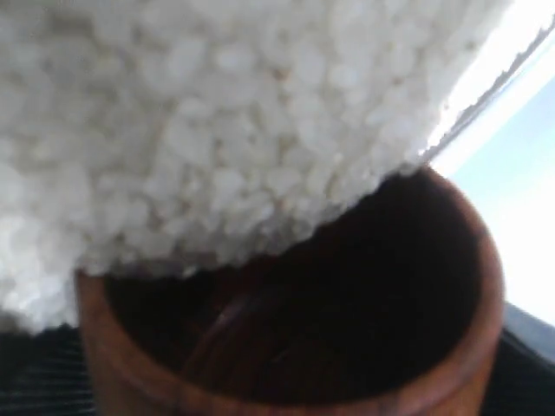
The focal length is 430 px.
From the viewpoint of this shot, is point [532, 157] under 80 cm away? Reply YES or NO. YES
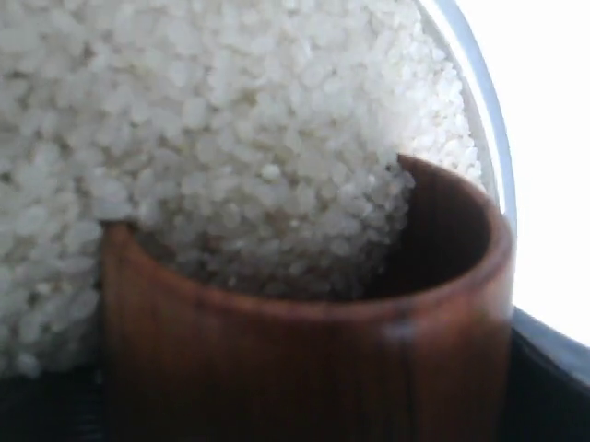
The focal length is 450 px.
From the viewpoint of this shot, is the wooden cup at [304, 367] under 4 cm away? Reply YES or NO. NO
